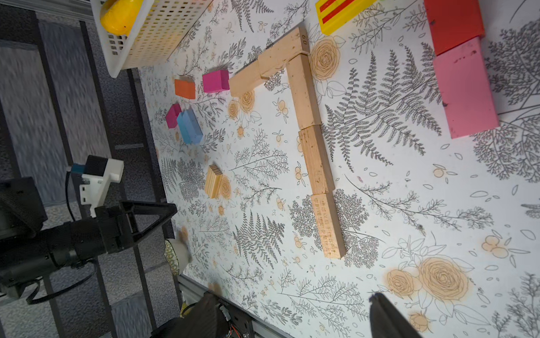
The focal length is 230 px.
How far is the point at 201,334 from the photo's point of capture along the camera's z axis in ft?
0.299

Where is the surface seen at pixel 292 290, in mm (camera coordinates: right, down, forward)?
(38, 181, 354)

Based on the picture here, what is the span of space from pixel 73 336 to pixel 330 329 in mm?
679

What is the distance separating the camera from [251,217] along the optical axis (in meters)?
0.406

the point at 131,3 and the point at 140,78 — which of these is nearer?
the point at 131,3

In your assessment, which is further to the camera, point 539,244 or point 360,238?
point 360,238

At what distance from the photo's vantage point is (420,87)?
0.620 ft

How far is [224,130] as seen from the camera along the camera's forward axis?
1.396ft

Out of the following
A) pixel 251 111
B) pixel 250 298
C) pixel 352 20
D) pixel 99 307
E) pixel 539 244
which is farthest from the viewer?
pixel 99 307

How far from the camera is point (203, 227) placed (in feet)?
1.831

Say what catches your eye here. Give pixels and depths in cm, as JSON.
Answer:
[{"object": "short bar", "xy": [272, 65], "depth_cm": 29.4}, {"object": "longer stem", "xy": [315, 160], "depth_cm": 26.5}, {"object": "pink block", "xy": [465, 91], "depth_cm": 15.7}, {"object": "red block", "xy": [452, 11], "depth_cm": 15.6}]

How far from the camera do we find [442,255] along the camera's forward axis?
0.192 meters

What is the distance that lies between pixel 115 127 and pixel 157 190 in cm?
20.5

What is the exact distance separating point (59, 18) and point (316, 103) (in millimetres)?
777

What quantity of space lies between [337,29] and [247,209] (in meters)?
0.290

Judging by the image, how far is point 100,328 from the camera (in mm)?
645

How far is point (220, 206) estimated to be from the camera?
0.483m

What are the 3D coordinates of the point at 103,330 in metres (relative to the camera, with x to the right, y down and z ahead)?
(-0.449, 0.409, 0.648)
